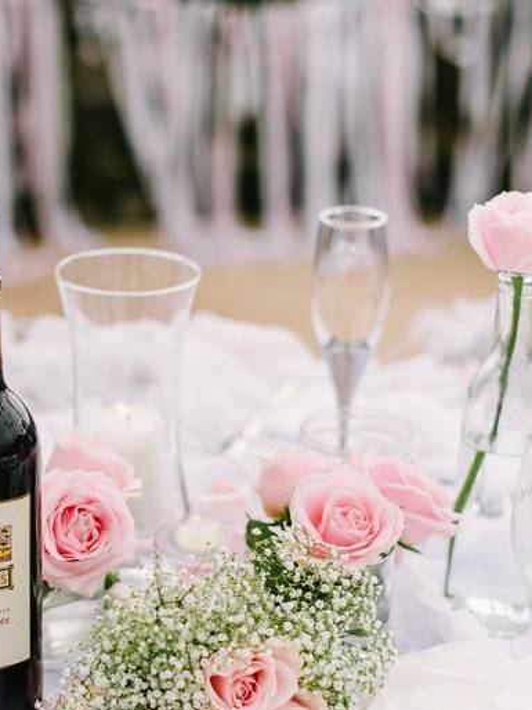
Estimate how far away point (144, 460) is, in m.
1.247
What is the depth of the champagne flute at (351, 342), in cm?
141.1
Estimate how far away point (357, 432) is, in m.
1.298
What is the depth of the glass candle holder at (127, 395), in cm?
123.6
